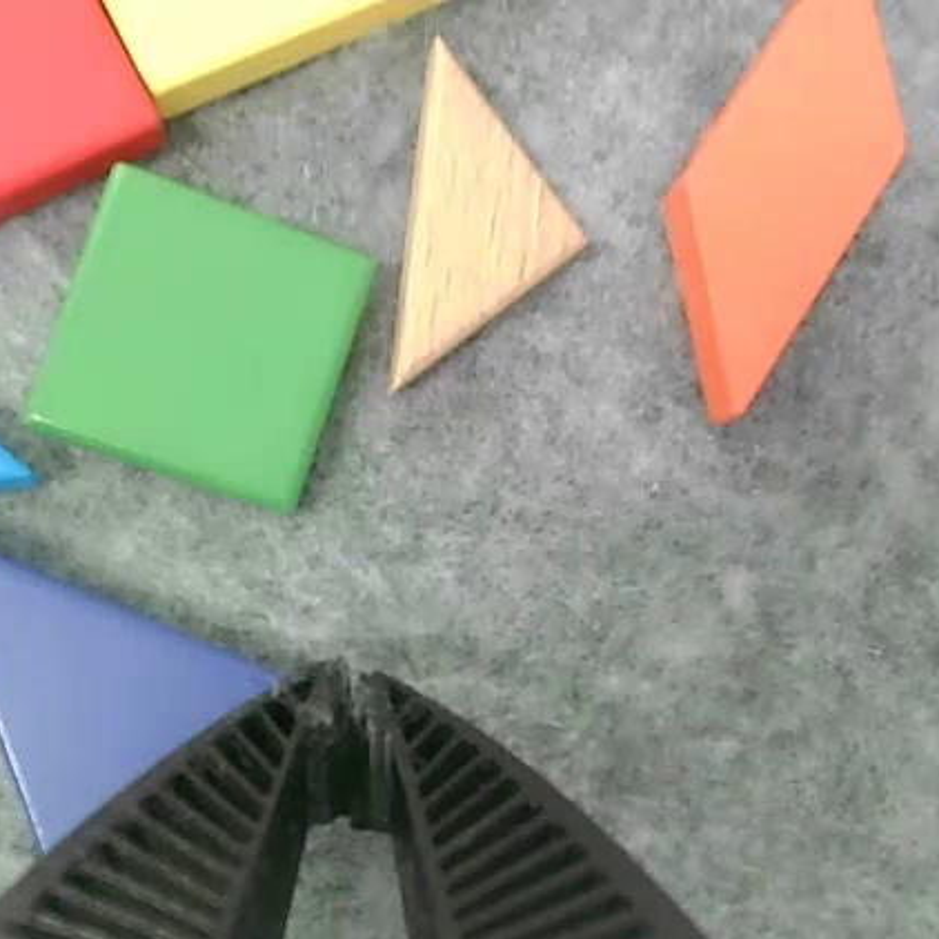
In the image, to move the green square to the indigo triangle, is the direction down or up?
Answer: down
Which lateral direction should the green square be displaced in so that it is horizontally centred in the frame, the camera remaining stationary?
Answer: right
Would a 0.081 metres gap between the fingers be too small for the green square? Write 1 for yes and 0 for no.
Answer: 0
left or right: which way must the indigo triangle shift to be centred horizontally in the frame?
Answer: right
